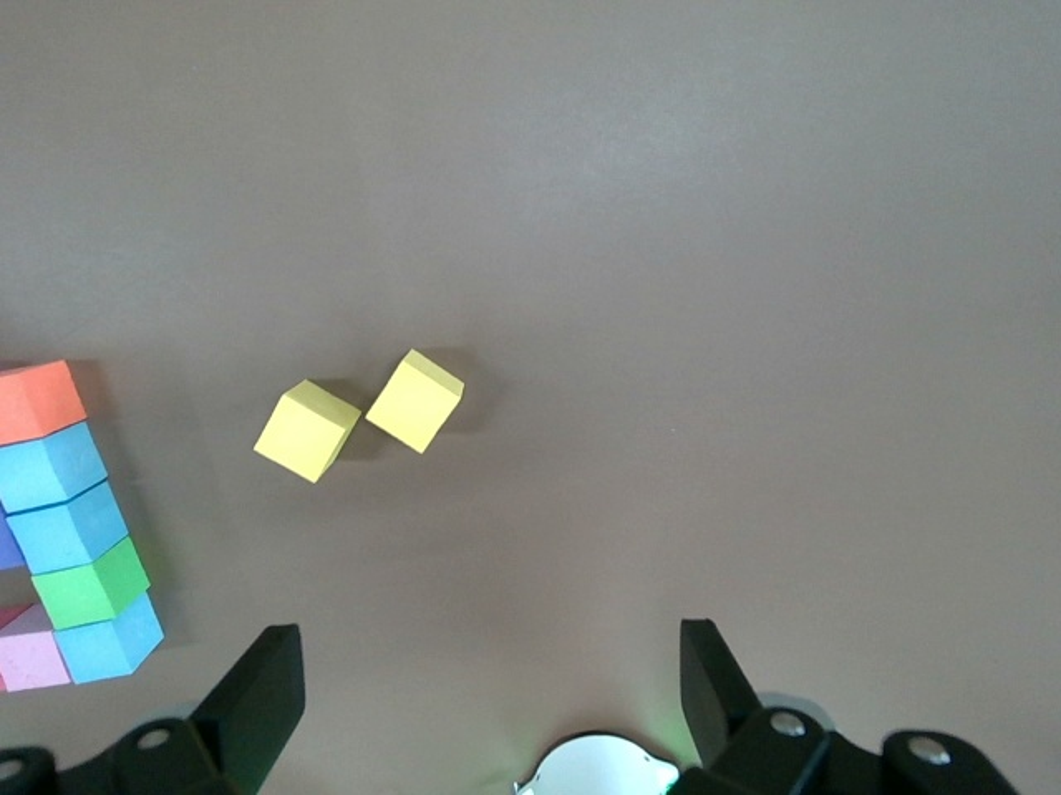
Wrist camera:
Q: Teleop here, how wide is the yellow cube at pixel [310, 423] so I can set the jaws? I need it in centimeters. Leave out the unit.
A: 6.5
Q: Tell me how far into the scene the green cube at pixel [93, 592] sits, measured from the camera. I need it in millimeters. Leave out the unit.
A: 605
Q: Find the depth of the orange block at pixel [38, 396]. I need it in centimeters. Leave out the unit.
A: 57.3
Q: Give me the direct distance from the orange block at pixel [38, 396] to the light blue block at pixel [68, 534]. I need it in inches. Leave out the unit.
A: 5.1
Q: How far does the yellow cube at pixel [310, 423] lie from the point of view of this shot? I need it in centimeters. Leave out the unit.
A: 56.4
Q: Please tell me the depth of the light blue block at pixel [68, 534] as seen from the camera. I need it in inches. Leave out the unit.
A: 23.2
